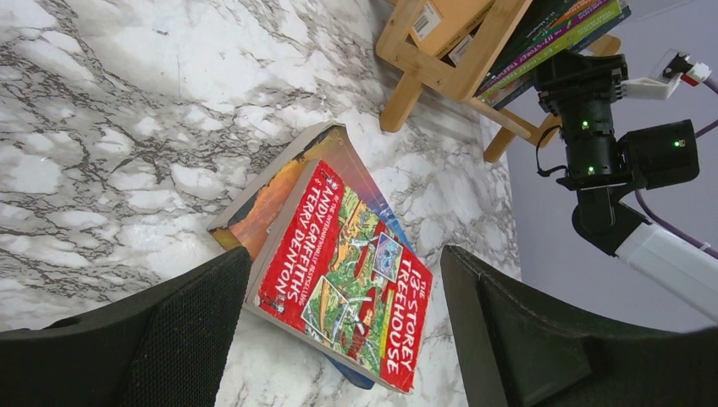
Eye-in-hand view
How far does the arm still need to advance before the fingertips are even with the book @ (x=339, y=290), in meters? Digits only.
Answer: 0.059
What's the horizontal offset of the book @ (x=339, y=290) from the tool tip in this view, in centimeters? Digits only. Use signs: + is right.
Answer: -1.1
